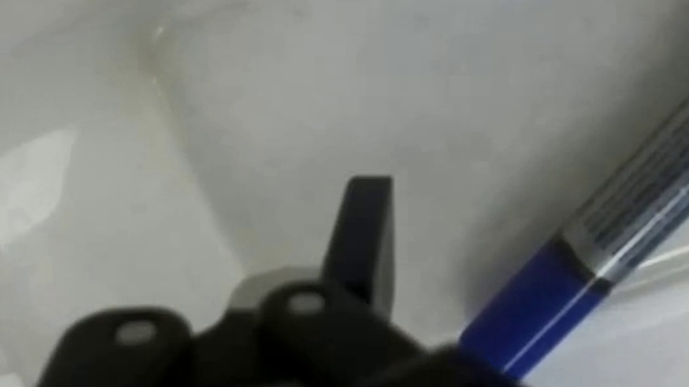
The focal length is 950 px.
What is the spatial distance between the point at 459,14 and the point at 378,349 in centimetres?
11.5

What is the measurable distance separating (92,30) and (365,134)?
0.217ft

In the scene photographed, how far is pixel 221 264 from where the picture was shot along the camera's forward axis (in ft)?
0.79

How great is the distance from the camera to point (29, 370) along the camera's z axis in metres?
0.26

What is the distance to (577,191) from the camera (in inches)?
8.51

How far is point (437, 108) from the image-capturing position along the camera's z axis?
21.5cm

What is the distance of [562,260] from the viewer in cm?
21.5

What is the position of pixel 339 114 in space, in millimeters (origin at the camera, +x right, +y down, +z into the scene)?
(-1, -18, 220)

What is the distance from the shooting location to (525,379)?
0.782ft

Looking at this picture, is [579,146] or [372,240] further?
[579,146]

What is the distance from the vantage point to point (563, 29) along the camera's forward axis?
20.2cm

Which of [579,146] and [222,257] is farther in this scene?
[222,257]

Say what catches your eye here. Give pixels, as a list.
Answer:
- clear lunch box (419, 14)

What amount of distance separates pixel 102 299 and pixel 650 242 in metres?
0.14

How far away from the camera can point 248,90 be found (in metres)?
0.22

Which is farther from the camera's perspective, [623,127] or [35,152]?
[35,152]

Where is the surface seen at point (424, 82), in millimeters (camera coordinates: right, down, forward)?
(18, -25, 213)

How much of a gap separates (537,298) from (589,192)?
1.07 inches
